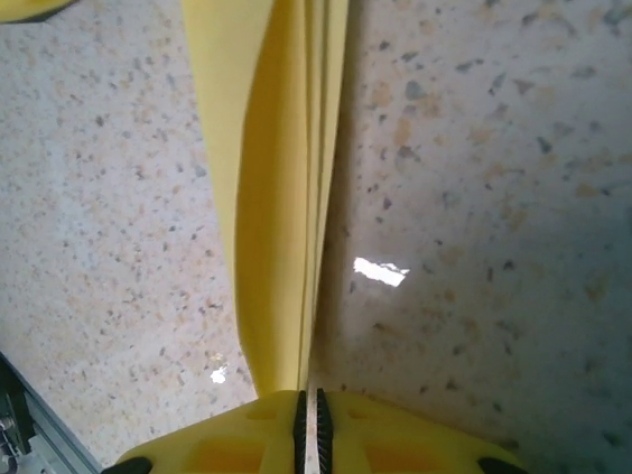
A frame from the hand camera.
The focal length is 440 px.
Point column 48, row 58 and the paper plane @ column 271, row 200: which of them is farther from the lens? Answer in a sentence.

Point column 48, row 58 is the farther one.

Depth to point column 343, row 65, please. I need it in inches. Answer in a sentence.

It's roughly 3.0 in from the lens.

point column 52, row 202 vs point column 436, row 241, which is further away
Tell me briefly.

Farther: point column 52, row 202

Distance, point column 163, row 213 to the paper plane @ column 271, row 200, in inches? Tell me briefly.

Around 2.0 in, point to point.

